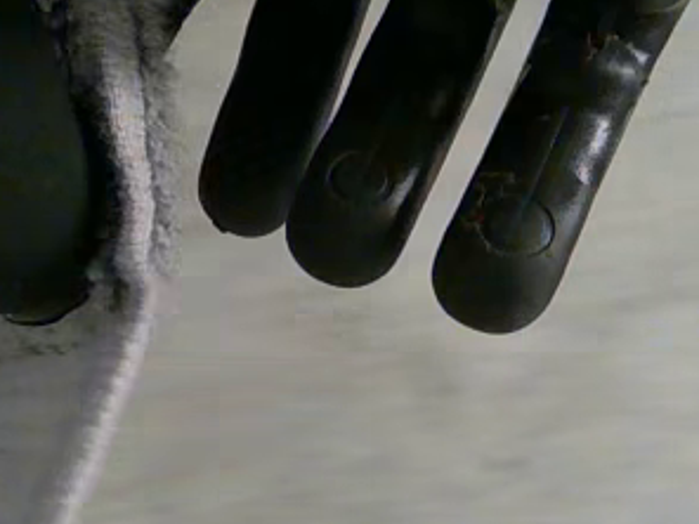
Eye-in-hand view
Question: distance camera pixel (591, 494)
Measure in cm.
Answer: 62.4 cm

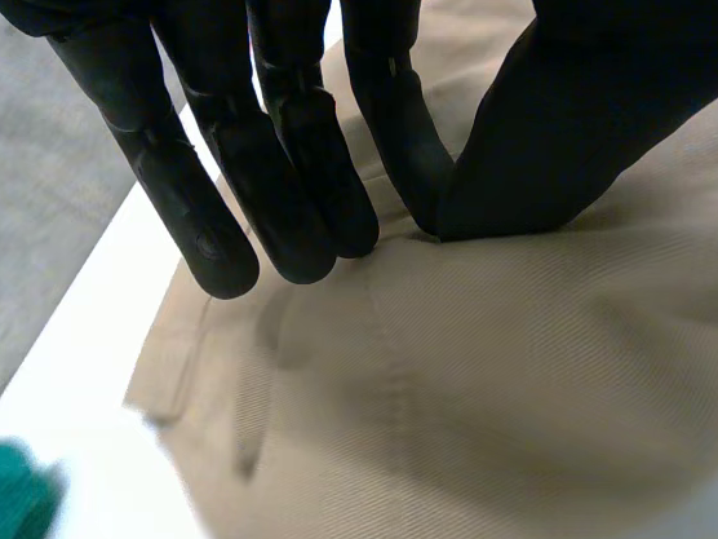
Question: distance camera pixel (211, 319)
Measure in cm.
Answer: 22.1 cm

